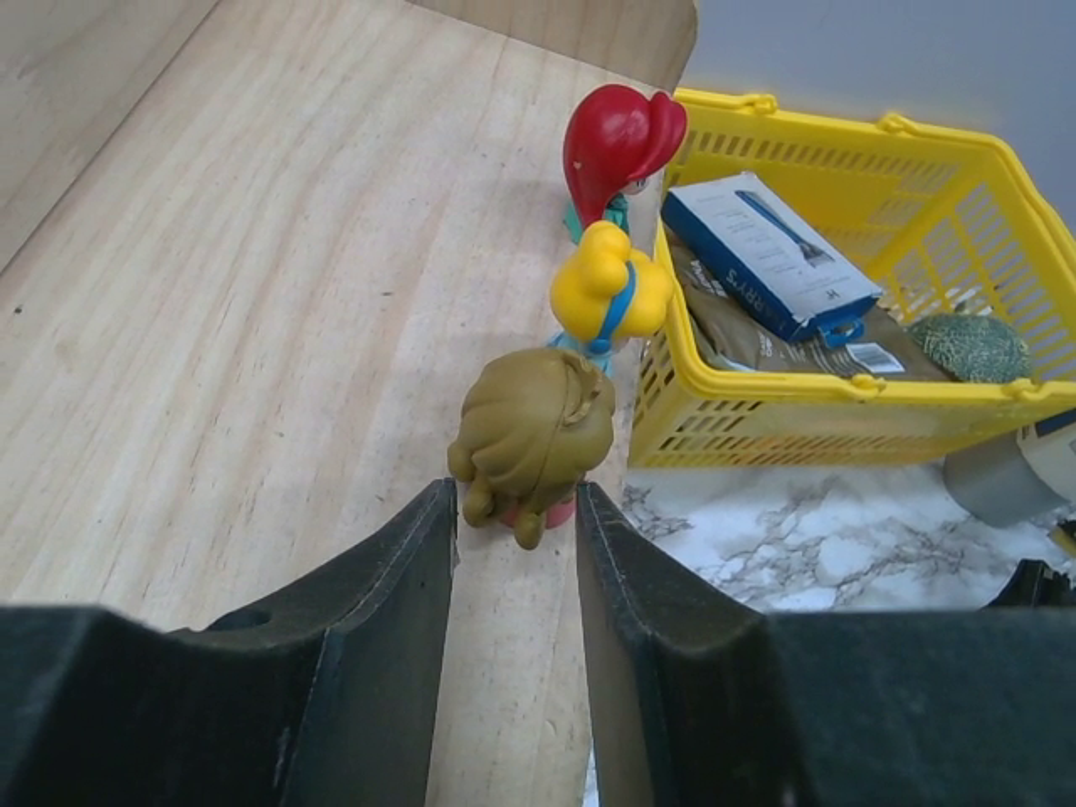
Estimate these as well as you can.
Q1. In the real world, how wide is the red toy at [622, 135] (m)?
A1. Around 0.040 metres

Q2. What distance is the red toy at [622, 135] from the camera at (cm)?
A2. Around 20.0 centimetres

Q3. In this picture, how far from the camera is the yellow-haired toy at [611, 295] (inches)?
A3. Around 6.6 inches

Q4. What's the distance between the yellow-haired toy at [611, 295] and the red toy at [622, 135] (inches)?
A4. Around 2.5 inches

